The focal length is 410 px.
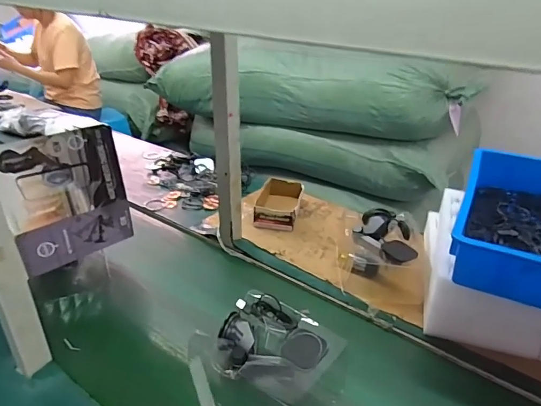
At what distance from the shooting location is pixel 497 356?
70.7 centimetres

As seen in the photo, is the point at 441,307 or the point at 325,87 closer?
the point at 441,307

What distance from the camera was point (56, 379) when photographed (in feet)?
2.099

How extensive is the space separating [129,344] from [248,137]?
54.57 inches

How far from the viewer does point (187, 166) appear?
1.323 metres

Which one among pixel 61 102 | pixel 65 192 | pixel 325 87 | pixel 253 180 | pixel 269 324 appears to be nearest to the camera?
pixel 269 324

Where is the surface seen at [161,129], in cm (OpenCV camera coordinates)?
(-66.0, -44.7, 251.2)

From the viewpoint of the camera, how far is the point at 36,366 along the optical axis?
632 millimetres

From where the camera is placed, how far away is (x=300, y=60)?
71.84 inches

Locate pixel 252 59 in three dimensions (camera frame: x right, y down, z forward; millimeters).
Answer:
(-80, -639, 1839)

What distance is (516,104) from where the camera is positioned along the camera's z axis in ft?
7.472

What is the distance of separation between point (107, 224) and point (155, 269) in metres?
0.165

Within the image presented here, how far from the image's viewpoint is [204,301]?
868 mm

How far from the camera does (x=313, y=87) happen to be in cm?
177.9

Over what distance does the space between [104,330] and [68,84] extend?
1.679 m

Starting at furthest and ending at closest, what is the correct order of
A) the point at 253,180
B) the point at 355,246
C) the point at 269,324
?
the point at 253,180 > the point at 355,246 > the point at 269,324

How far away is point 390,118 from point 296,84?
47.6 centimetres

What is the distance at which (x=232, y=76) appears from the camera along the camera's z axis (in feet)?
2.593

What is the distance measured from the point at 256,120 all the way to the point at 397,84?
0.688 meters

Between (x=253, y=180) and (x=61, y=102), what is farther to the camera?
(x=61, y=102)

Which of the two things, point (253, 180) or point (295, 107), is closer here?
point (253, 180)

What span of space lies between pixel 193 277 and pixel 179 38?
6.748 ft

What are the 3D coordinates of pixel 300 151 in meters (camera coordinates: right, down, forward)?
(0.144, -0.244, 1.953)
